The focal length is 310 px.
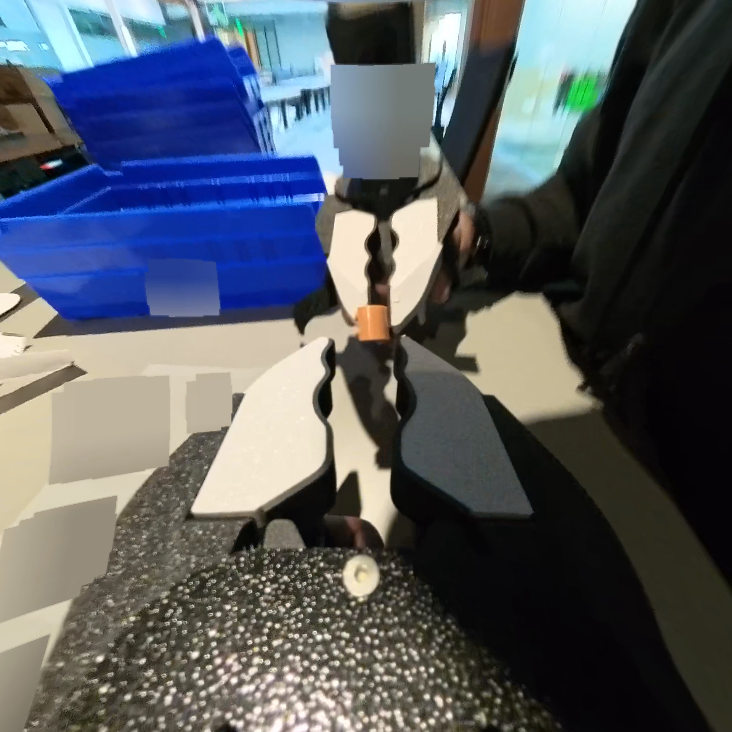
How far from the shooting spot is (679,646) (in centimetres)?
13.1

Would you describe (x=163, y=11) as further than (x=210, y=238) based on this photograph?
Yes

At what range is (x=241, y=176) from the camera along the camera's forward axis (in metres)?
0.408

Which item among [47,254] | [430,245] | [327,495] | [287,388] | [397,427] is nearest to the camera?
[327,495]

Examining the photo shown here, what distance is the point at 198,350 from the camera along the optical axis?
0.913ft

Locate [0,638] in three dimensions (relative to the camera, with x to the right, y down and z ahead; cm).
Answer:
(-15.9, 11.8, 13.4)

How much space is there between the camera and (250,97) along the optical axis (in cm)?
51.4

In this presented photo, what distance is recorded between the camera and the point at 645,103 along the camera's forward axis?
19.6cm

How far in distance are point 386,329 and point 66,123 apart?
9.481 feet

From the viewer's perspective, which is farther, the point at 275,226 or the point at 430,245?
the point at 275,226

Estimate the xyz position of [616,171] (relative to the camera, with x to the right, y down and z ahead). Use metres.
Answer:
(0.177, -0.137, 0.217)

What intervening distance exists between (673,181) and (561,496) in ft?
0.715

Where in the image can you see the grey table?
(515, 356)

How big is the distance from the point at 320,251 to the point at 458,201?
0.142 meters

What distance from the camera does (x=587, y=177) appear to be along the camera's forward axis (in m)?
0.269

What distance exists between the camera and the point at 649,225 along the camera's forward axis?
189 millimetres

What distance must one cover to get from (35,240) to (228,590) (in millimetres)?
353

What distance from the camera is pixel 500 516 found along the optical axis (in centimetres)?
6.2
